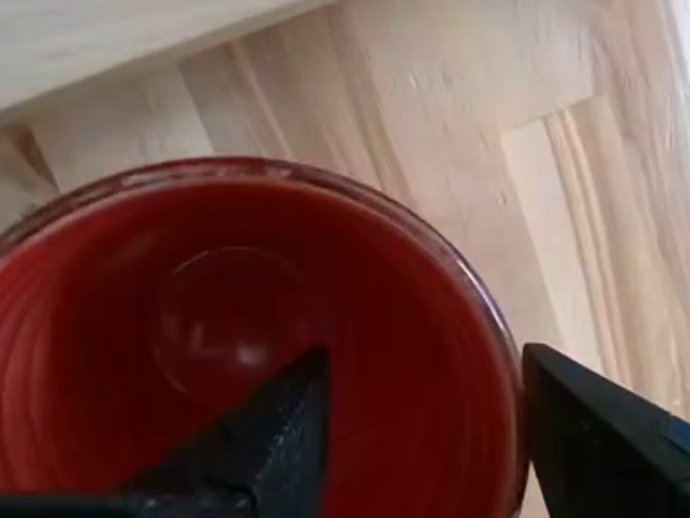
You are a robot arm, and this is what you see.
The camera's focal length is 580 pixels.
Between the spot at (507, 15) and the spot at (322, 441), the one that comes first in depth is the spot at (322, 441).
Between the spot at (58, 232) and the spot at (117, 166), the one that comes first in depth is the spot at (58, 232).
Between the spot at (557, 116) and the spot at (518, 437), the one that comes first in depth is the spot at (518, 437).
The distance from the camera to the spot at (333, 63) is 18.1 cm.
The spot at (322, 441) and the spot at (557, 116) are 15.0 cm apart.
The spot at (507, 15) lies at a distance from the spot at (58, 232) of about 16.1 cm.
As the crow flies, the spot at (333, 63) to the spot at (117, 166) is 7.1 cm.
